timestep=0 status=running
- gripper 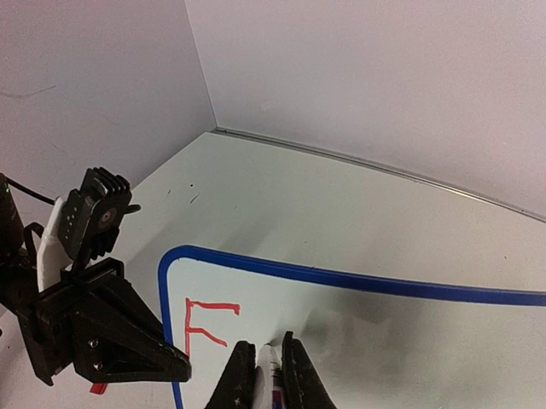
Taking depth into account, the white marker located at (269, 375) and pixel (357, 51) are 45.8 cm apart.
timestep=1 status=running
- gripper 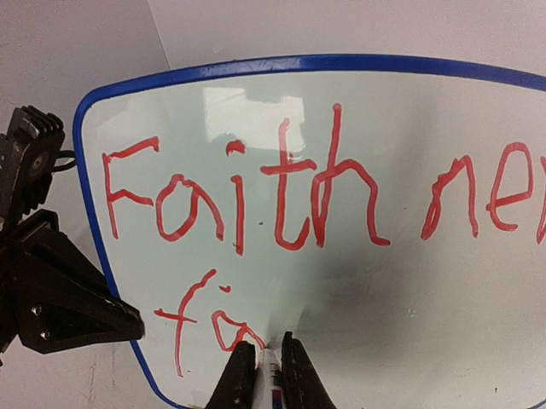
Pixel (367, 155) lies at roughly 9.5 cm from the camera.
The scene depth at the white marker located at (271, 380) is 7.4 cm.
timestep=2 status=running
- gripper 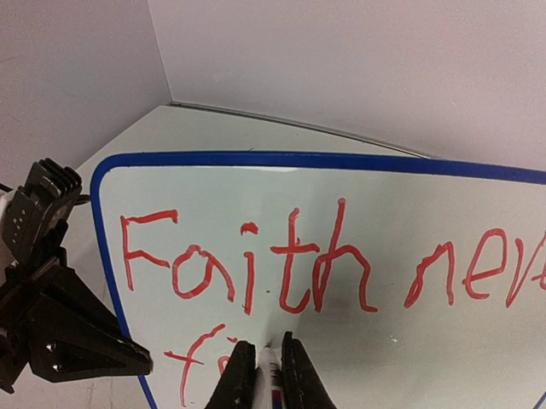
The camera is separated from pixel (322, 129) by 52.6 cm.
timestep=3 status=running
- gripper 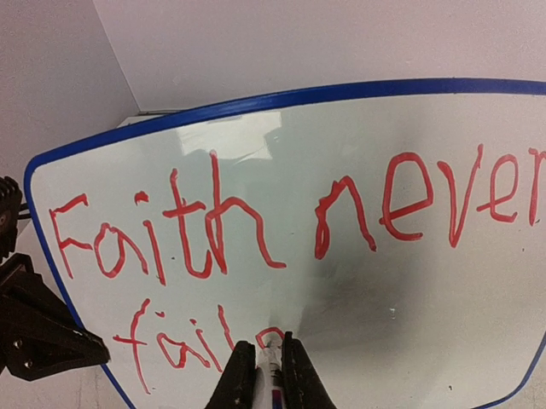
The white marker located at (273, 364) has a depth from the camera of 8.2 cm.
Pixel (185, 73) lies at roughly 54.1 cm from the camera.
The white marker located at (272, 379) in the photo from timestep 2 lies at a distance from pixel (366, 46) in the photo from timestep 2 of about 44.5 cm.
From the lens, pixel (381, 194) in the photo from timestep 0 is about 43.4 cm away.
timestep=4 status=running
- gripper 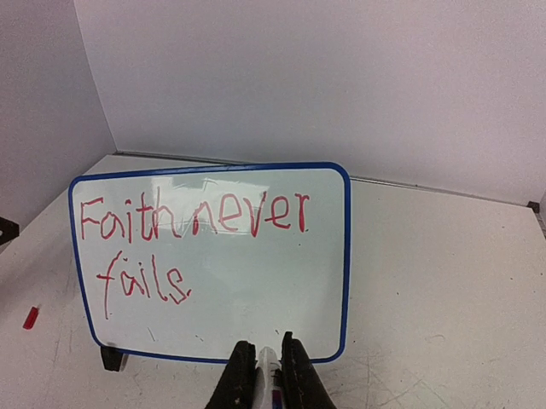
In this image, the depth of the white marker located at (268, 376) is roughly 7.8 cm.
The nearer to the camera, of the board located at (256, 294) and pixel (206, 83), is the board located at (256, 294).
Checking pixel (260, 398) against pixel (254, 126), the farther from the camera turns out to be pixel (254, 126).
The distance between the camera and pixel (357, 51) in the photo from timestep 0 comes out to 40.1 cm.
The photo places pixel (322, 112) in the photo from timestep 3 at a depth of 9.8 cm.
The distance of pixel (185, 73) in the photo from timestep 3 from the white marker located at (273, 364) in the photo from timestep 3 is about 58.3 cm.
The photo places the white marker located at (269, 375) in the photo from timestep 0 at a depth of 7.5 cm.
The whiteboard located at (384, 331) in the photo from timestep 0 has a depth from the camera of 11.7 cm.
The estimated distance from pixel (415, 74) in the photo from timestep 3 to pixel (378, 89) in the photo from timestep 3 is 36.7 cm.
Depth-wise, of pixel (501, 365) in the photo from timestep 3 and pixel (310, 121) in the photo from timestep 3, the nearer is pixel (310, 121) in the photo from timestep 3.
